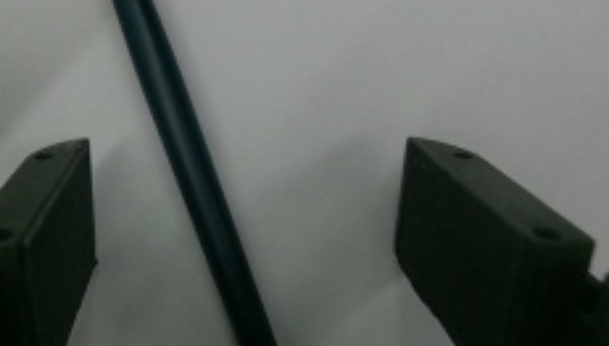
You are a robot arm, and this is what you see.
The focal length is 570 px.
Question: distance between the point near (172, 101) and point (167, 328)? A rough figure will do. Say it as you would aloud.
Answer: four centimetres

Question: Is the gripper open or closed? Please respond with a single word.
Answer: Open

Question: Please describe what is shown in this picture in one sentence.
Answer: A dark, slender rod runs diagonally across a plain pale surface, between the two black jaws of a gripper.

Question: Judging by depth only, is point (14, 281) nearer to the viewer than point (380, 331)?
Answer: yep

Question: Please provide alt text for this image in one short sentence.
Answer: A thin dark rod lies between two black gripper fingers against a light grey background.

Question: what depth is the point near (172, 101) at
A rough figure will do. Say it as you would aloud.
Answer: ten centimetres

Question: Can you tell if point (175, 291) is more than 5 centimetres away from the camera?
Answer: yep

